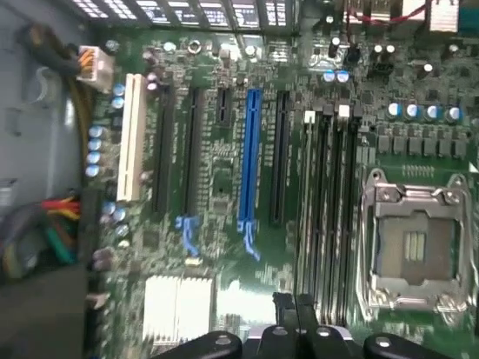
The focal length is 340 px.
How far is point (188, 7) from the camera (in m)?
0.215
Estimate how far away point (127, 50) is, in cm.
24.5
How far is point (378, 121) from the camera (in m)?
0.237
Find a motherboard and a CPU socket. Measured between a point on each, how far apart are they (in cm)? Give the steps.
Motherboard: at (358, 173), depth ~ 23.6 cm
CPU socket: at (415, 265), depth ~ 23.0 cm
Difference in the image plane ~ 7.3 cm
Depth difference = 23.6 - 23.0 = 0.6 cm
Straight-line distance = sqrt(difference in the image plane**2 + depth difference**2) = sqrt(7.3**2 + 0.6**2) = 7.3 cm
